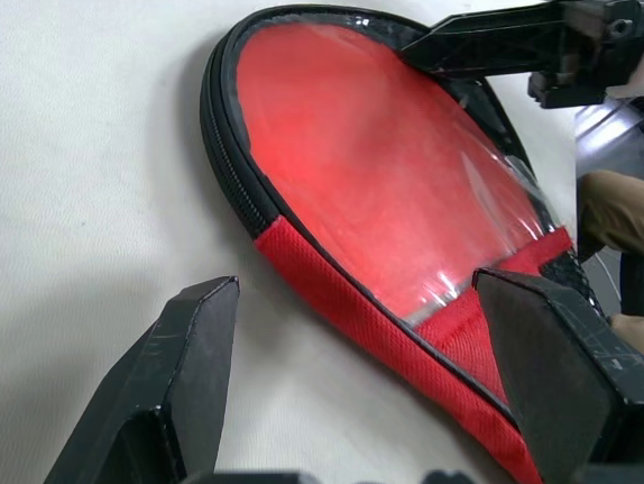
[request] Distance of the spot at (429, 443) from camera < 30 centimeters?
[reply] Yep
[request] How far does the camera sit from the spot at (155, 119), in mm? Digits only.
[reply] 157
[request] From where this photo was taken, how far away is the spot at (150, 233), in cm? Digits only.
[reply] 14
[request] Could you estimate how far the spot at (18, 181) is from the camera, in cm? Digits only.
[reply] 13
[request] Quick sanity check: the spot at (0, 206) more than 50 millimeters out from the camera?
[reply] Yep
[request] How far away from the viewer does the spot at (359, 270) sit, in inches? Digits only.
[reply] 6
